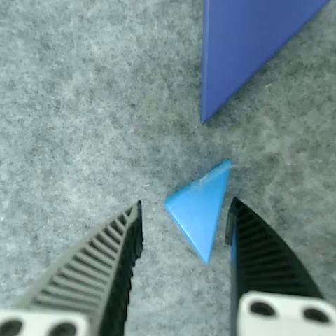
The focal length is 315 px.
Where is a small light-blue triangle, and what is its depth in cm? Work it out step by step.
Location: (199, 210)
Edges: (167, 199), (220, 212)
Span in pixels = √((220 − 167)² + (212 − 199)²) = 55 px
Real span ≈ 2.4 cm
Depth = focal length × real span ÷ span in pixels = 315 × 2.4 ÷ 55 = 13.7 cm
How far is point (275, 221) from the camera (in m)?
0.147
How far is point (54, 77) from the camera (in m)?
0.134
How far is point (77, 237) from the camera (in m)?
0.148
